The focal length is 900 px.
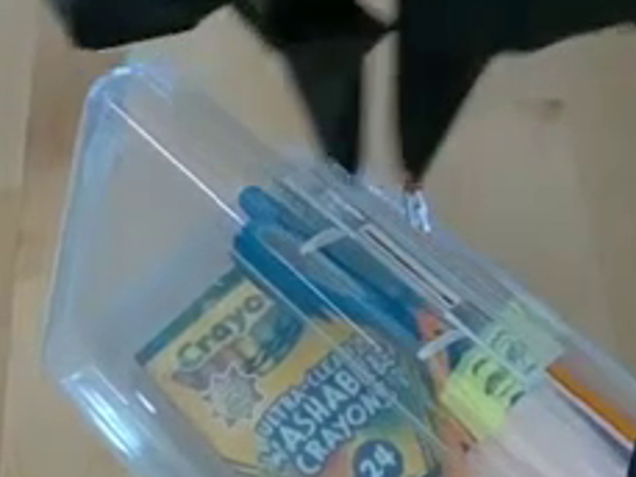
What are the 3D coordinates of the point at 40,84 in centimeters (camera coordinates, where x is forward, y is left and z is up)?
(42.8, 13.4, 7.4)

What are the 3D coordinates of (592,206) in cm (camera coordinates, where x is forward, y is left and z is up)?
(36.5, -10.5, 1.1)

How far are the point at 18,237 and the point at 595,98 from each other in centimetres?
25.2

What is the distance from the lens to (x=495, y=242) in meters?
0.36

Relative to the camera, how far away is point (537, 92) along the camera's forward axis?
394 mm

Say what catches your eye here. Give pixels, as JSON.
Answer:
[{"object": "clear plastic box", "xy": [115, 378]}, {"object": "yellow-green eraser", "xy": [495, 378]}, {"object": "crayon box", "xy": [287, 406]}]

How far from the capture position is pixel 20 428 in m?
0.34

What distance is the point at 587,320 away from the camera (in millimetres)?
342

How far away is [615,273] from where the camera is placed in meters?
0.35

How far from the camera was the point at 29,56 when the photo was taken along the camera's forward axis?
0.44 meters

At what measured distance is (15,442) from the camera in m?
0.34

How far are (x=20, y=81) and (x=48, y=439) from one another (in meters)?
0.18

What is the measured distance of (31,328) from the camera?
364mm
